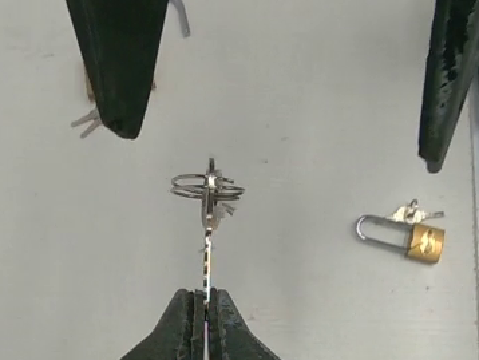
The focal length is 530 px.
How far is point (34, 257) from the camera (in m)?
0.488
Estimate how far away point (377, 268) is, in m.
0.455
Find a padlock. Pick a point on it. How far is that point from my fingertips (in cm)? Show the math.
Where the fingertips would meet: at (207, 301), depth ≈ 14.9 cm
Padlock: at (424, 246), depth ≈ 44.5 cm
Ahead = object depth − fingertip depth = 44.5 − 14.9 = 29.6 cm
Right of the fingertips ≈ 18.5 cm
Down from the fingertips ≈ -1.1 cm
Distance = √(ahead² + right² + down²) = √(29.6² + 18.5² + (-1.1)²) = 34.9 cm
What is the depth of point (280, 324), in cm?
45.2
